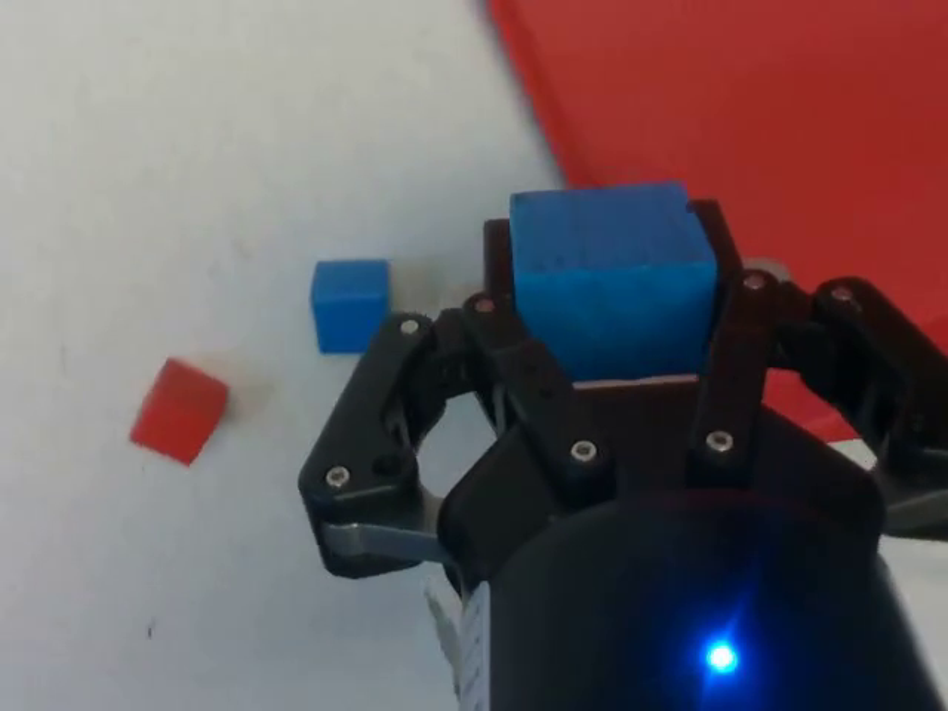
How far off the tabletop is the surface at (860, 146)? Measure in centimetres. Roughly 0.0 cm.
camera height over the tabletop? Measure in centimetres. Roughly 34.3 cm.
